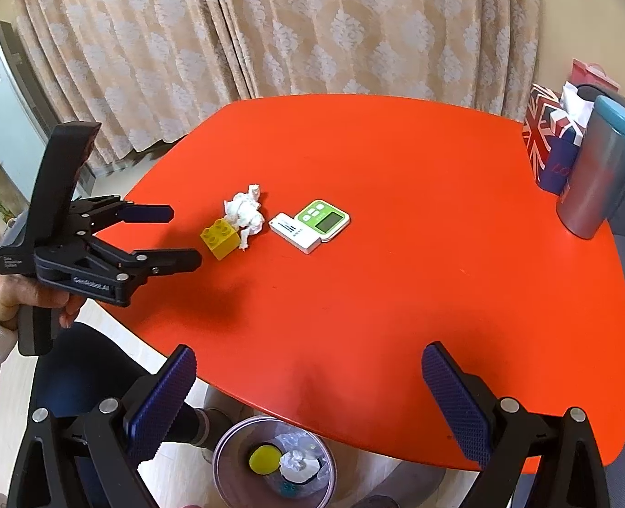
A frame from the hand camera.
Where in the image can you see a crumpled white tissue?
(243, 210)
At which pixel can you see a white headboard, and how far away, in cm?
White headboard not found.
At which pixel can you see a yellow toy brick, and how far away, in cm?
(219, 237), 27.2 cm
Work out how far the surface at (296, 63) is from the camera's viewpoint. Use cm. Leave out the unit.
98.6
